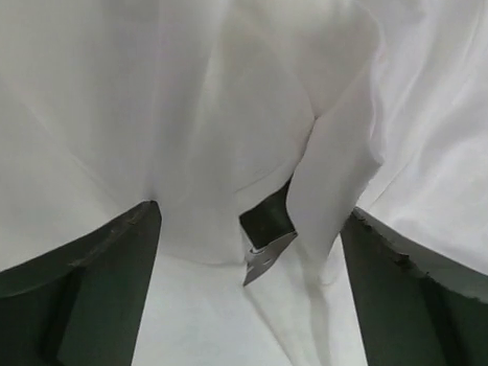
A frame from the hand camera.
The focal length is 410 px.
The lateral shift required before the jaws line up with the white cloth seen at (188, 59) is 2.4 centimetres to the left.
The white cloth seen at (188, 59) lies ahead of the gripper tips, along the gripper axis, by 5.3 centimetres.
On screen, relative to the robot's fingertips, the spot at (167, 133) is higher.
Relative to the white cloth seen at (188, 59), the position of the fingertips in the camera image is lower.
